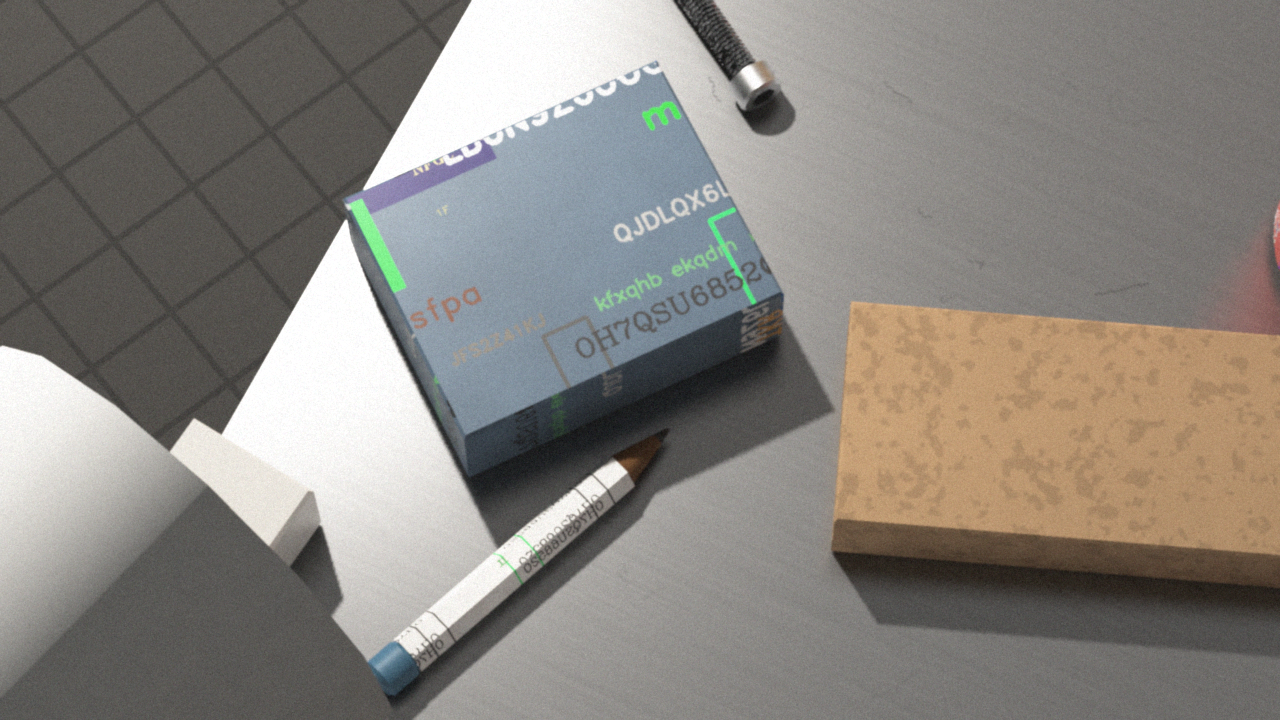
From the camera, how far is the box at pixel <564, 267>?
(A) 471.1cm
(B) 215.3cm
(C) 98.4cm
C
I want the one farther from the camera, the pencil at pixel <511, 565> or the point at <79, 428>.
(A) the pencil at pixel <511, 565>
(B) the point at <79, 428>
A
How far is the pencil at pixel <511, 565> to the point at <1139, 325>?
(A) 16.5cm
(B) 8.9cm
A
